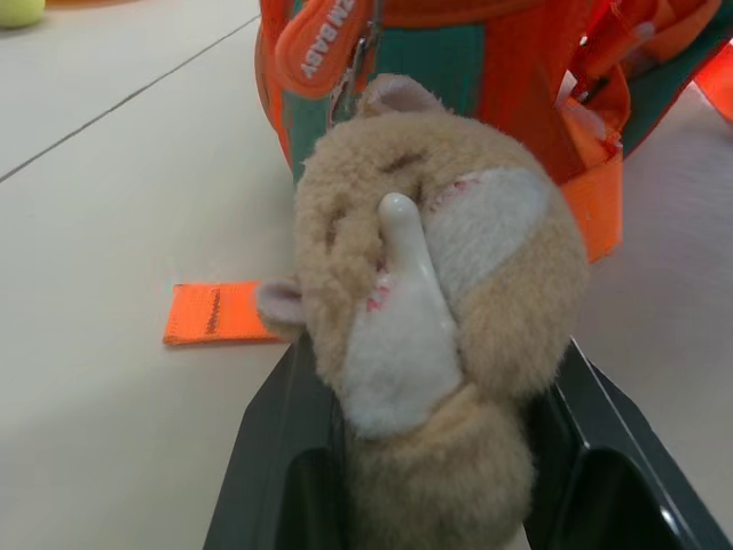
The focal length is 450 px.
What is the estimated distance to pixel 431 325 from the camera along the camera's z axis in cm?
6.3

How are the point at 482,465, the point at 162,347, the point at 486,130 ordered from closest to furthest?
the point at 482,465 → the point at 486,130 → the point at 162,347

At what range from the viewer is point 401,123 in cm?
7.8

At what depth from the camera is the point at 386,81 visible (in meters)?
0.092

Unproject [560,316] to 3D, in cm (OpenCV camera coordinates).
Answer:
(2.8, 0.6, 6.4)

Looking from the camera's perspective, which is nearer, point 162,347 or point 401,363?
point 401,363

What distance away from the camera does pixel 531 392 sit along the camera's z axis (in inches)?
2.42

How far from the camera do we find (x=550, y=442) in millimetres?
62

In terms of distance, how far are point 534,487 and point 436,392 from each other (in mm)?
21

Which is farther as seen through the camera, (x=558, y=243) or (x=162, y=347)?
(x=162, y=347)

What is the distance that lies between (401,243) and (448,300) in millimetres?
11

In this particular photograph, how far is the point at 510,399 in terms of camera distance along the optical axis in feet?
0.201

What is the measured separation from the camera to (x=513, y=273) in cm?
6.5

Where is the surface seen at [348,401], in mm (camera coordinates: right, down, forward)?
(-2, 17, 62)

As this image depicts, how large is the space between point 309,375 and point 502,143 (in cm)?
4.9

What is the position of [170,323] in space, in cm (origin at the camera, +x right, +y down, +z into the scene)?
(-5.8, 1.4, 13.3)

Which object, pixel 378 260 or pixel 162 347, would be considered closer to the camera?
pixel 378 260

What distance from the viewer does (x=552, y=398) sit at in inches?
2.45

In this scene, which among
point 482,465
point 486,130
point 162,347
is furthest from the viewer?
point 162,347

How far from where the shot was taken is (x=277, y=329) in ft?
0.269

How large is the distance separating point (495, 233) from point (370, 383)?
0.095 ft

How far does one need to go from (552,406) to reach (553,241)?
24mm
